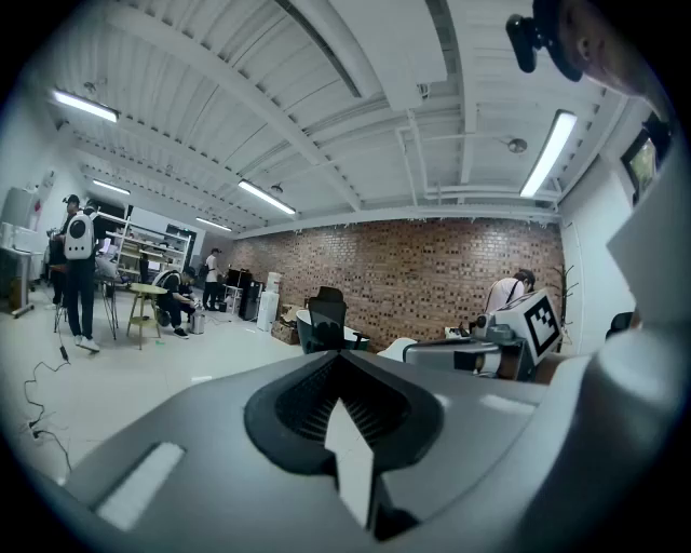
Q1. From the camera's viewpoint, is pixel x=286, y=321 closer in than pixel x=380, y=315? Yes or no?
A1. no

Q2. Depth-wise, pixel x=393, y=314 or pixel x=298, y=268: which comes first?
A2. pixel x=393, y=314

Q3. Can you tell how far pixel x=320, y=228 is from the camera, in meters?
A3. 3.45 m

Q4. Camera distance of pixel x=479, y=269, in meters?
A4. 1.88 m

